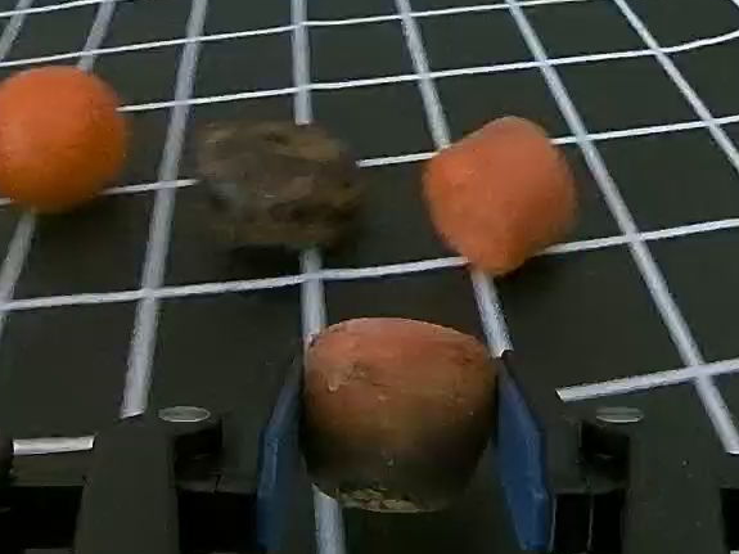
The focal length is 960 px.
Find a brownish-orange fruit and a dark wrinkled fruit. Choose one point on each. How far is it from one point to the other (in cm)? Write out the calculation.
Brownish-orange fruit: pixel (54, 133), depth ≈ 23.3 cm
Dark wrinkled fruit: pixel (283, 185), depth ≈ 21.4 cm
Gap in the image plane ≈ 6.3 cm
Depth gap = 23.3 - 21.4 = 1.9 cm
Distance = √(gap in the image plane² + depth gap²) = √(6.3² + 1.9²) = 6.6 cm
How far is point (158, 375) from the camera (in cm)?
19.7
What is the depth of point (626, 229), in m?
0.230
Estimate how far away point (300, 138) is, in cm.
22.9
